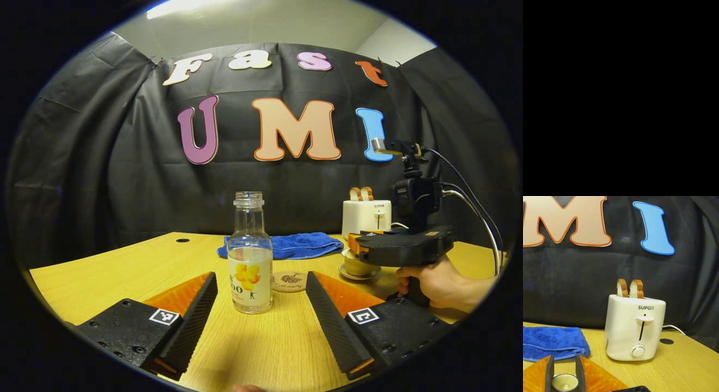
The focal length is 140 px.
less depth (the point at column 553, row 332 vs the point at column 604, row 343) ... The point at column 553, row 332
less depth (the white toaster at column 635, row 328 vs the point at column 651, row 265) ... The white toaster at column 635, row 328
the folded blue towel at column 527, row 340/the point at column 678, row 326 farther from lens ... The point at column 678, row 326
